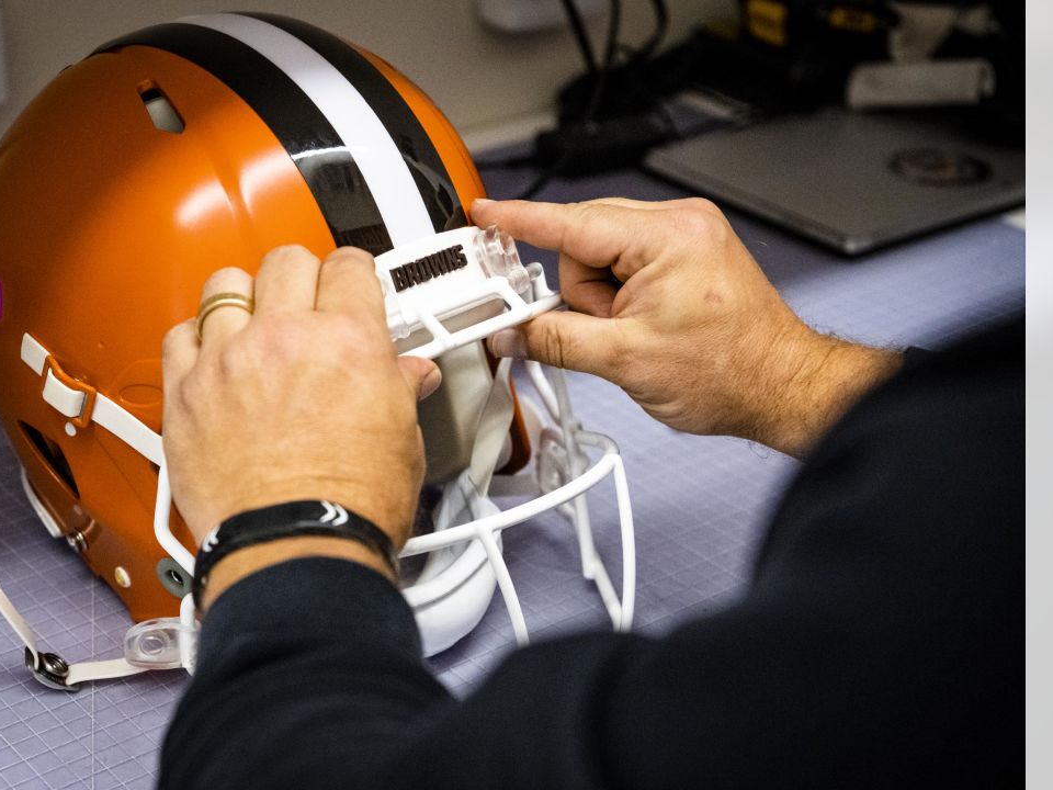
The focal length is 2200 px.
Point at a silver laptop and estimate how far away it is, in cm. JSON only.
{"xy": [849, 173], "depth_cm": 158.8}
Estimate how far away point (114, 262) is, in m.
1.033
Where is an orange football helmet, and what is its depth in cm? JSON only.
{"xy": [208, 205], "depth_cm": 102.5}
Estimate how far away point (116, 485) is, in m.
1.077
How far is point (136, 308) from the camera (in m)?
1.028
